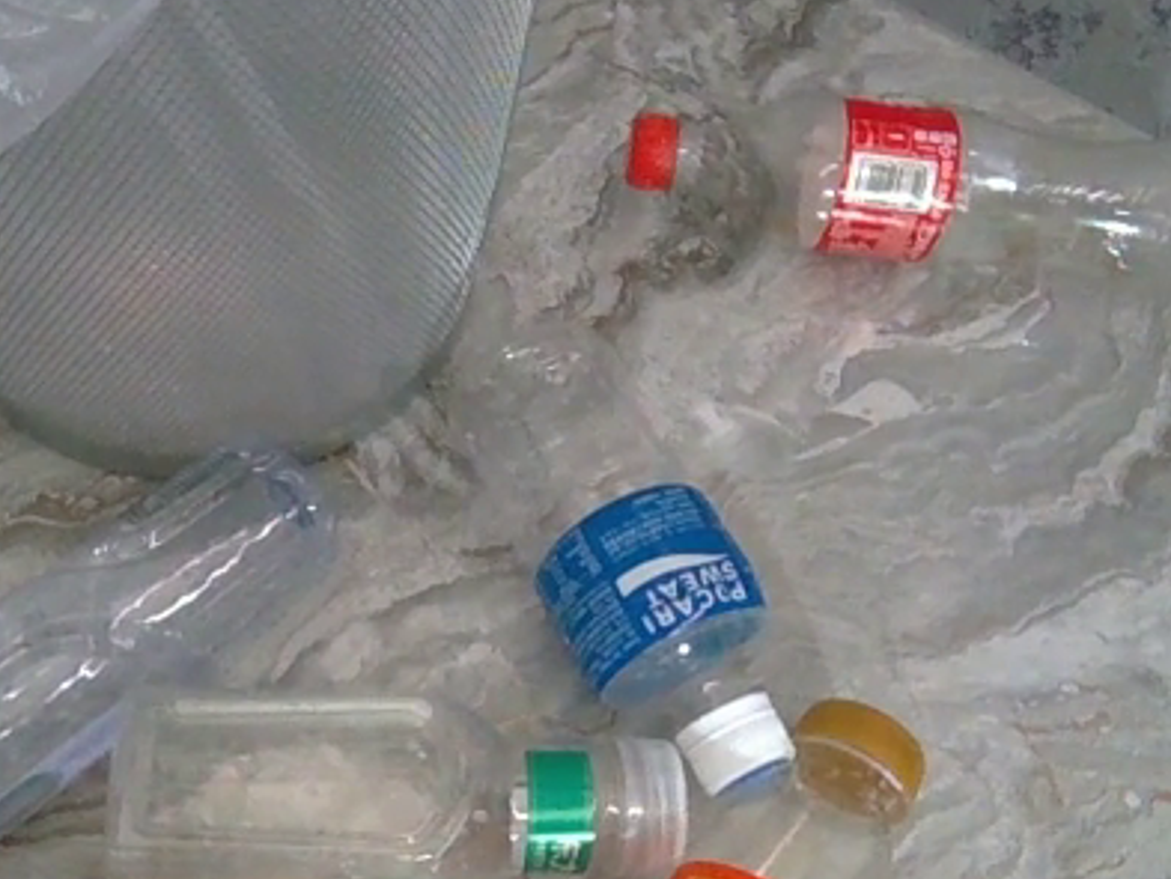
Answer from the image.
To place the bin seen at 230,168 at the blue-labelled bottle seen at 654,591, which direction across the image would it travel, left or right?
[1] right
[2] left
[1]

Which way, up or down in the image, would the blue-labelled bottle seen at 654,591 have to slide to end up at the bin seen at 230,168?
[1] down
[2] up
[2]

Looking at the gripper camera image, is the blue-labelled bottle seen at 654,591 narrower than 4.2 centimetres?
[1] Yes
[2] No
[2]

